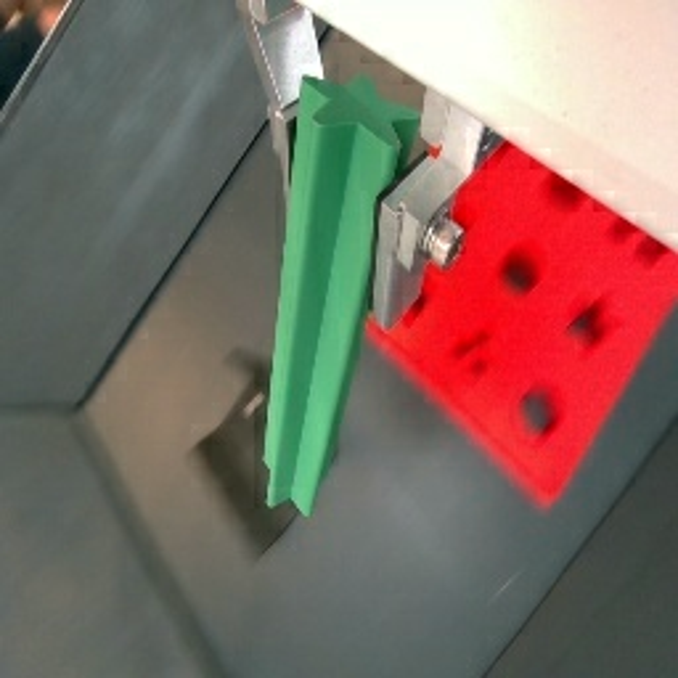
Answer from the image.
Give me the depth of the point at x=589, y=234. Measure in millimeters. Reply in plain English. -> Close to 360 mm.
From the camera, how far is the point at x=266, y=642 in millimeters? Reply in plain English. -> Somewhere near 447 mm.
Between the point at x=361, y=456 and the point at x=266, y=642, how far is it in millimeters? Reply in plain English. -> Looks like 185 mm.
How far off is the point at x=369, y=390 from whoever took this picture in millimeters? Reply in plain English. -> It's roughly 449 mm from the lens.
